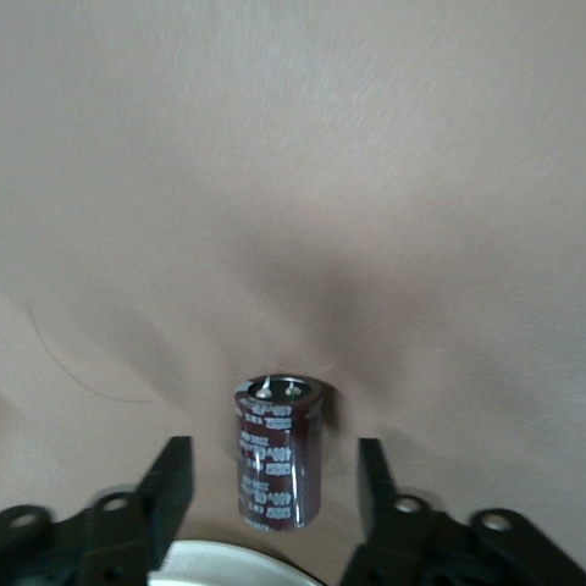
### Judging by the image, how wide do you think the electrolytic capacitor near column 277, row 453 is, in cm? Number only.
2.8

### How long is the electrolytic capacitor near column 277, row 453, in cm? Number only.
5.2

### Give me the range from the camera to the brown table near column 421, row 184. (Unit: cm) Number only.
15.2

